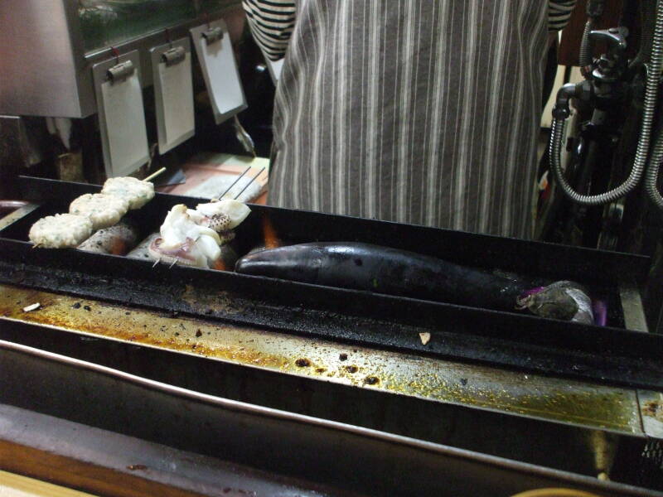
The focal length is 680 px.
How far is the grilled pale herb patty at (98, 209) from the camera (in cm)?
73.1
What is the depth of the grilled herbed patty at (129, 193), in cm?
76.2
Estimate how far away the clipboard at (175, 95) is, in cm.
114.9
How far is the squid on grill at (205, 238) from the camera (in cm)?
69.2
